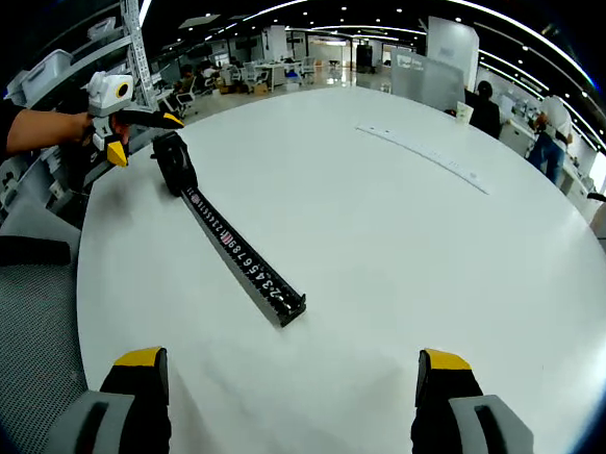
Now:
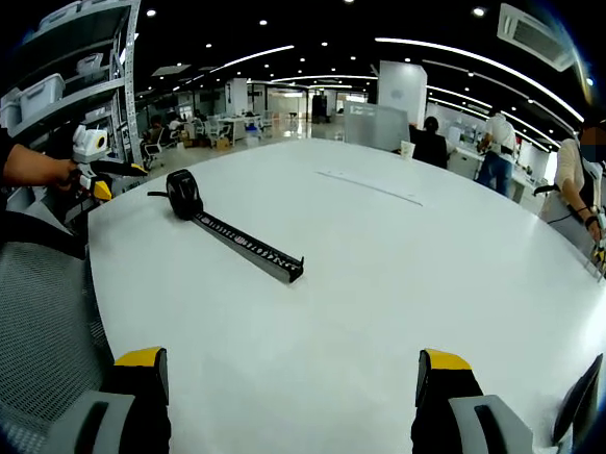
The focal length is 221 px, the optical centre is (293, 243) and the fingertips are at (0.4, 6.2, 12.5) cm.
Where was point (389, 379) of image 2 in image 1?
out of view
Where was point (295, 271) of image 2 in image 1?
[290, 312]
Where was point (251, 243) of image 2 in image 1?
[240, 246]
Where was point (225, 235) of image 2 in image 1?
[211, 227]
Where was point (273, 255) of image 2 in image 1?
[264, 275]
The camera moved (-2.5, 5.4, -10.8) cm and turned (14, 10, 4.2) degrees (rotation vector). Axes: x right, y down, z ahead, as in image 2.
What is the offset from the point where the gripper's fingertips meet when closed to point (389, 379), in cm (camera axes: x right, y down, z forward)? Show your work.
In image 1: out of view, so can't triangulate
Depth by eye ≈ 14.7 cm
Right of the camera ≈ 8.1 cm
Down from the camera ≈ 11.4 cm
From the fingertips = (right, down, depth) - fingertips = (8.1, 11.4, 14.7) - (0.4, 6.2, 12.5) = (7.7, 5.2, 2.2) cm
Would the fingertips close on that exact spot? no
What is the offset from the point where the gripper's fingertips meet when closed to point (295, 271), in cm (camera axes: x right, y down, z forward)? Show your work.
In image 1: (290, 312)
Lens distortion: small
Corrected for the turn = (290, 312) rotated by (-14, -10, -4.2) degrees = (256, 381)
Parallax in y = 381 - 271 = 110 px
Pixels from centre = 381 - 243 = 138 px
Depth = (focal length × move down - pixels from centre × move ahead) / parallax = (221 × 5.4 - 138 × (-10.8)) / 110 = (1193.4 - (-1490.4)) / 110 = 2683.8 / 110 = 24.4 cm
Right of the camera = (x - centre x) × depth / focal length = (295 - 293) × 24.4 / 221 = 0.2 cm
Down from the camera = (y - centre y) × depth / focal length = (271 - 243) × 24.4 / 221 = 3.1 cm
From the fingertips = (right, down, depth) - fingertips = (0.2, 3.1, 24.4) - (0.4, 6.2, 12.5) = (-0.2, -3.1, 11.9) cm
Would the fingertips close on that exact spot? no
